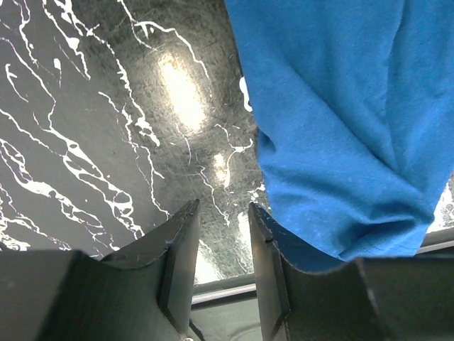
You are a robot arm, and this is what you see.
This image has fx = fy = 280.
measured fingertip distance to the blue cloth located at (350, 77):
117 mm
